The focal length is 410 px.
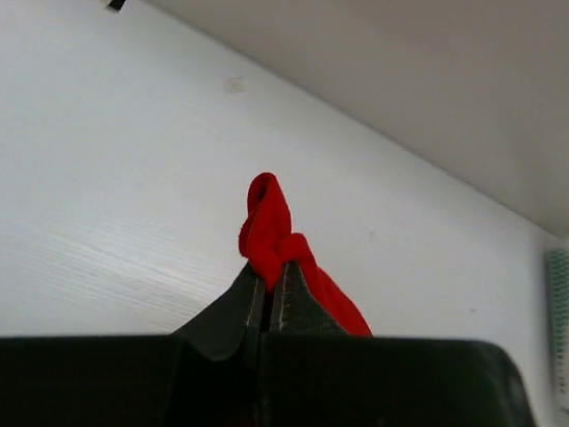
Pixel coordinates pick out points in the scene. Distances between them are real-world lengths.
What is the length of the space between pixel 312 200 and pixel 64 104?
0.288 metres

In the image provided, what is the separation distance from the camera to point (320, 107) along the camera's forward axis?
57.1 cm

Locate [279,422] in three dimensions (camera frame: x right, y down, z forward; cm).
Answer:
(0.0, 1.5, 3.0)

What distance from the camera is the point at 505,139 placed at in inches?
22.98

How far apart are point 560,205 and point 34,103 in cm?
77.3

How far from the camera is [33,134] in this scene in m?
0.384

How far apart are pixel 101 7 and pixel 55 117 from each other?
153mm

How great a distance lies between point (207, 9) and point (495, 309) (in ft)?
1.907

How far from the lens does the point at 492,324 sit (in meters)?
0.598

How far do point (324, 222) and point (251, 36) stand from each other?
9.90 inches

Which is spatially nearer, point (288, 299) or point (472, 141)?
point (288, 299)

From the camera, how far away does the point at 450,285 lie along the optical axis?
581 mm

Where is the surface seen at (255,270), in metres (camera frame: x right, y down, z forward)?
(-0.009, 0.017, 0.123)

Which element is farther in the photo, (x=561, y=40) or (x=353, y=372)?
(x=561, y=40)

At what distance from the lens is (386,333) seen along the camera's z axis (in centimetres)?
50.1

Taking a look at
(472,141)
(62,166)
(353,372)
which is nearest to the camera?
(353,372)

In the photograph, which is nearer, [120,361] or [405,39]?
[120,361]

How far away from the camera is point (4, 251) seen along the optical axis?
1.124 ft

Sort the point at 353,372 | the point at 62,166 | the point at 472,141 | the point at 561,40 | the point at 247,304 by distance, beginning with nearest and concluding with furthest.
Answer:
1. the point at 353,372
2. the point at 247,304
3. the point at 62,166
4. the point at 561,40
5. the point at 472,141

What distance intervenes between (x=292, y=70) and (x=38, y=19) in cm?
29.2

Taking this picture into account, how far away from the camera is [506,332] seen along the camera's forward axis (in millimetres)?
607

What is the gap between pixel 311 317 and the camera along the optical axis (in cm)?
8.9

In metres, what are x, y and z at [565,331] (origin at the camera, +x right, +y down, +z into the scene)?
(0.447, 0.188, 0.633)
